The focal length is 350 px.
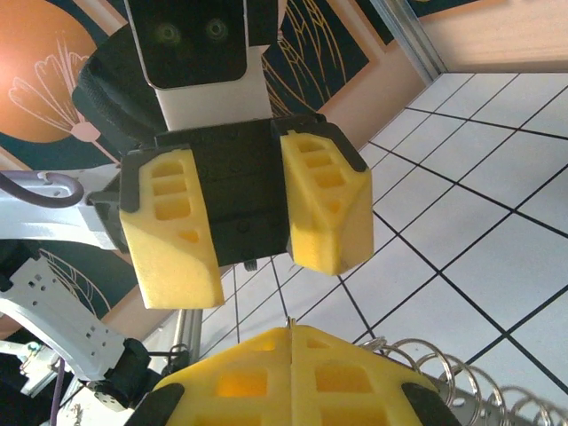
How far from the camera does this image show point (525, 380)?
0.259m

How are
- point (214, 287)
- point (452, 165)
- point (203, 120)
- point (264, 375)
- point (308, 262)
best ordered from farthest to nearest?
point (452, 165) > point (203, 120) > point (308, 262) > point (214, 287) > point (264, 375)

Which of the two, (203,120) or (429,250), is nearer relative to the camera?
(203,120)

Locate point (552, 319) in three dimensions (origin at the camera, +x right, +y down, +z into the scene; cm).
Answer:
(21.2, 8.2, 27.4)

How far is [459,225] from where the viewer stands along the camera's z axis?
407 mm

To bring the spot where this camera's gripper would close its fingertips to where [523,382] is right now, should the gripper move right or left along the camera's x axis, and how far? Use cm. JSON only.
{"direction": "right", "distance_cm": 17.7}

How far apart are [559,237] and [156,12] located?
362 millimetres

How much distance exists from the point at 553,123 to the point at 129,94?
0.458m

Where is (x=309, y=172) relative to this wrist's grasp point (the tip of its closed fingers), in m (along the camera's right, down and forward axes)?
(0.007, -0.050, 0.030)

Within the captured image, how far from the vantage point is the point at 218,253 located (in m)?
0.171

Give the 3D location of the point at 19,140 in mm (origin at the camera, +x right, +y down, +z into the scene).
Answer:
(-525, -151, 688)

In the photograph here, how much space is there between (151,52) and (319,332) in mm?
120

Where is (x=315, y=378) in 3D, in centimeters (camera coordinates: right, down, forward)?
(0.6, 3.0, 6.6)

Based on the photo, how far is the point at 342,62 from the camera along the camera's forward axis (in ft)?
2.384

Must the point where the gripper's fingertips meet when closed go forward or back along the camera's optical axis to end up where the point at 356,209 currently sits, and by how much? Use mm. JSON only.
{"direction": "forward", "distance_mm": 18}

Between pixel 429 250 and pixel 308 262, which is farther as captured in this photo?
pixel 429 250

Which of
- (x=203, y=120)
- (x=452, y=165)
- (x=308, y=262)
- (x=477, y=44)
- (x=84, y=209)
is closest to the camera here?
(x=308, y=262)

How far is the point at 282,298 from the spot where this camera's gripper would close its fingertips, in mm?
486

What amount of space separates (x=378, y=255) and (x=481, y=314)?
0.169 meters

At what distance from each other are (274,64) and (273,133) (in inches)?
24.39

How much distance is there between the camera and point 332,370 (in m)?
0.070

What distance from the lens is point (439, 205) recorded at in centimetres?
45.5

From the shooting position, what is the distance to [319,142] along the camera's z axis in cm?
14.0

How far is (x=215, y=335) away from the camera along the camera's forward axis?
0.643 metres

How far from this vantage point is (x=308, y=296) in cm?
51.9

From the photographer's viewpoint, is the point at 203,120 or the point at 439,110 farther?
the point at 439,110

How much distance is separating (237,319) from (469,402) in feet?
1.388
